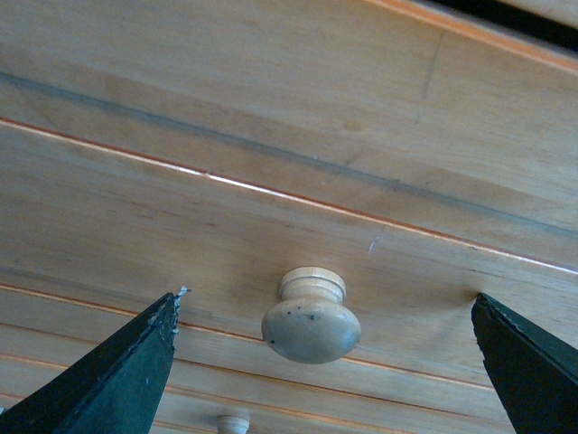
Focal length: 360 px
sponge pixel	Not in frame.
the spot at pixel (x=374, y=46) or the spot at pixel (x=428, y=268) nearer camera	The spot at pixel (x=374, y=46).
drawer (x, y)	(x=271, y=208)
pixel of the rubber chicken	No rubber chicken in view.
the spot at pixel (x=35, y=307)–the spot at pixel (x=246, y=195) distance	0.100 m.
